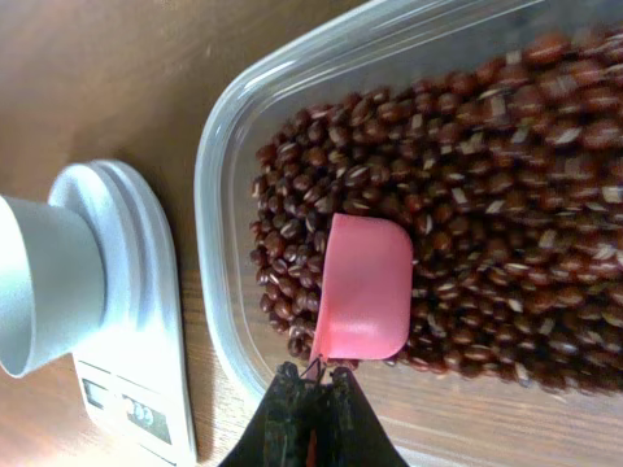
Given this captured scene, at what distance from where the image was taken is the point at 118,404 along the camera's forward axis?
1.094 feet

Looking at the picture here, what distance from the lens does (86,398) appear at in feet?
1.24

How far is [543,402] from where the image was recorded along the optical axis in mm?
149

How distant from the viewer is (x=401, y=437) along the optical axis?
0.19 m

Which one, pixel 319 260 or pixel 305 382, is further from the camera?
pixel 319 260

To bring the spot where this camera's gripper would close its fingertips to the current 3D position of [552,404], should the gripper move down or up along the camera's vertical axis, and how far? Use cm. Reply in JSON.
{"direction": "down", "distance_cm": 2.6}

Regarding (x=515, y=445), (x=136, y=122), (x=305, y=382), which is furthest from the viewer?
(x=136, y=122)

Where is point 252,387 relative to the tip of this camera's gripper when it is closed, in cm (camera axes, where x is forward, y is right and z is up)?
(4.5, -2.2, -1.6)

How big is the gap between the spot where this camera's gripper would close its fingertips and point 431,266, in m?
0.05

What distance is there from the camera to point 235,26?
243 mm

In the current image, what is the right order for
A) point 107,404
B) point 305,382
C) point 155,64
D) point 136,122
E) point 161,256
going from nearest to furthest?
point 305,382
point 161,256
point 155,64
point 136,122
point 107,404

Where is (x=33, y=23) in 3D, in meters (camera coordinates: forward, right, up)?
(0.447, -0.292, 0.220)

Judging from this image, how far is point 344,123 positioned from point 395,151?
19mm

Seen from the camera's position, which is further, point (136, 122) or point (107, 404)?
point (107, 404)

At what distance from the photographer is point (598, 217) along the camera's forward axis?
0.10 meters

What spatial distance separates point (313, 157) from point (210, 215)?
4.1cm

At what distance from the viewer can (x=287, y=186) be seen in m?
0.15

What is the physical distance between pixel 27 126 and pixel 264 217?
1.498 ft

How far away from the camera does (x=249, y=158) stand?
15.2 cm

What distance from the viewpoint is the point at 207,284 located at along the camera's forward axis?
0.15 metres

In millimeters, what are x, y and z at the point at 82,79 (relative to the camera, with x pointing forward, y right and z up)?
(379, -204, 137)

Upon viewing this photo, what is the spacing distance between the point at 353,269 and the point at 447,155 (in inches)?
1.74

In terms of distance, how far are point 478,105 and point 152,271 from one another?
0.23 m

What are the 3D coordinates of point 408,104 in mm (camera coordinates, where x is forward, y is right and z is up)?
(125, 29, 39)

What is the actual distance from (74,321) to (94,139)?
0.582 ft

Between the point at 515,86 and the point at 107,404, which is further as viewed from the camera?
the point at 107,404

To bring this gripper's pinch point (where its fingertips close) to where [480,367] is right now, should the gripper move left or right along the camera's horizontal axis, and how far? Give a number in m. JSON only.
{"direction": "right", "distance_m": 0.049}
